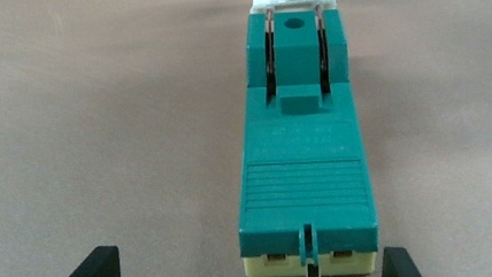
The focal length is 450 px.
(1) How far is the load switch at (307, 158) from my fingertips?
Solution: 4.9 centimetres
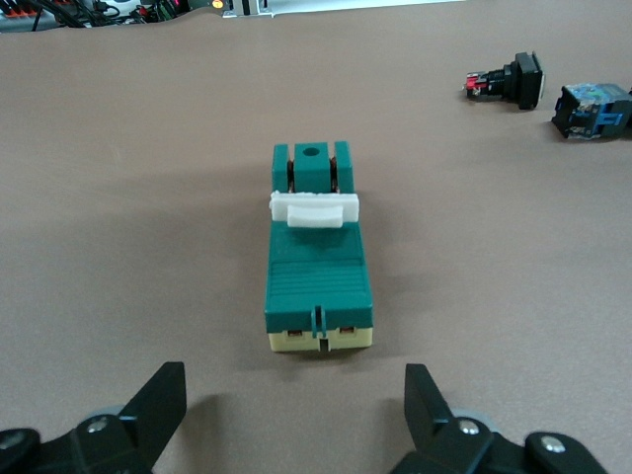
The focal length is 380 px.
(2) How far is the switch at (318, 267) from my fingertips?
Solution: 5.2 centimetres
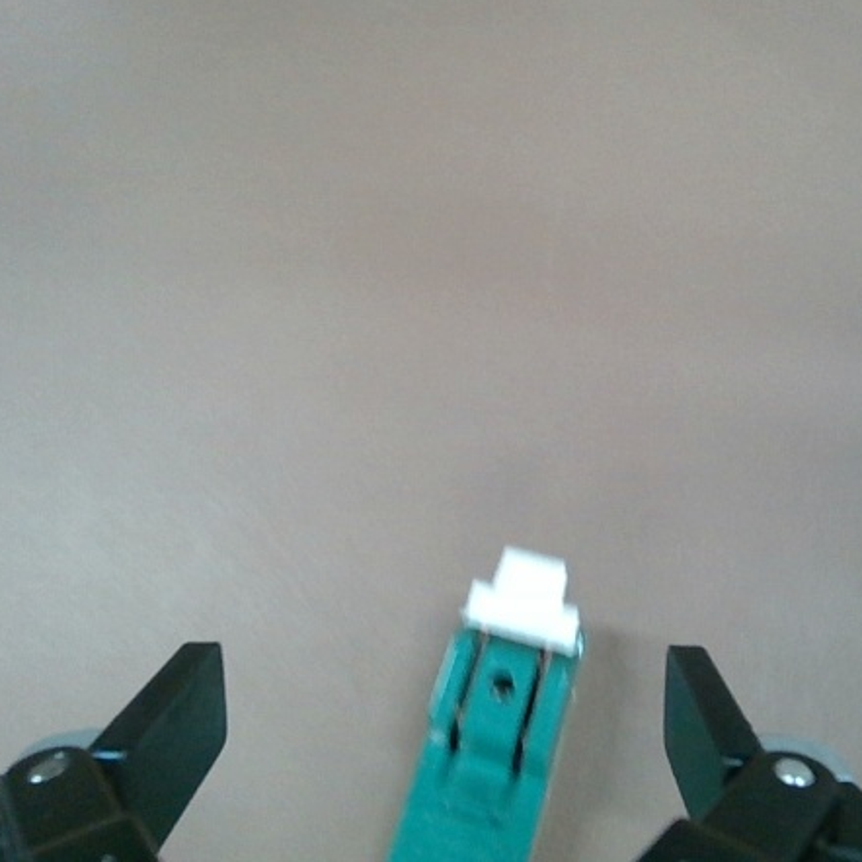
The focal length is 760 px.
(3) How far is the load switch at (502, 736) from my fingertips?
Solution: 8.6 centimetres
